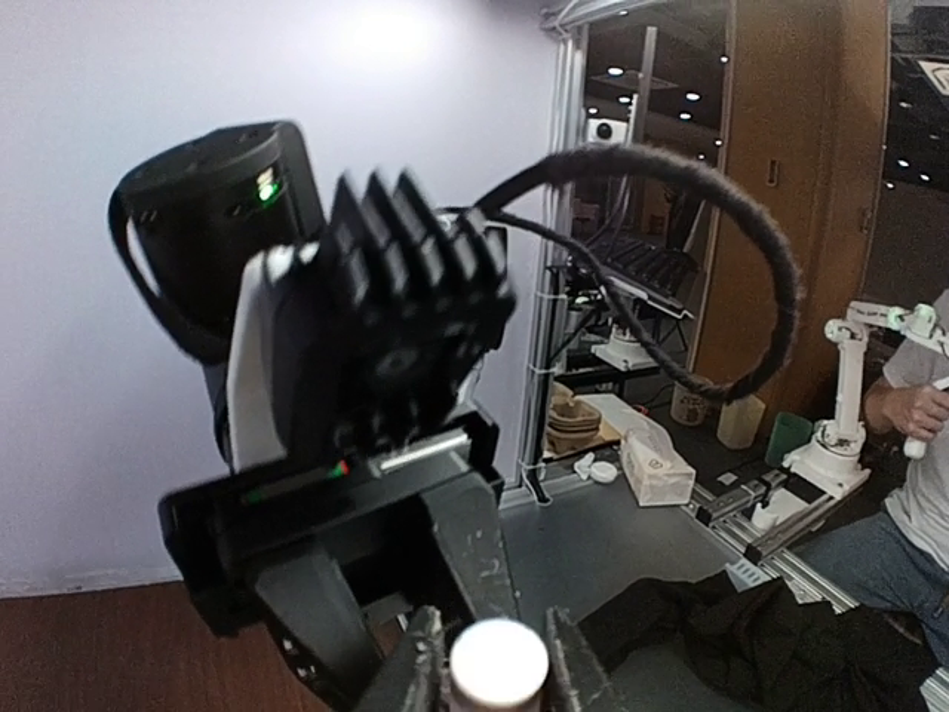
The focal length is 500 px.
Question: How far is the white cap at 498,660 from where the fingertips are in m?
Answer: About 0.023 meters.

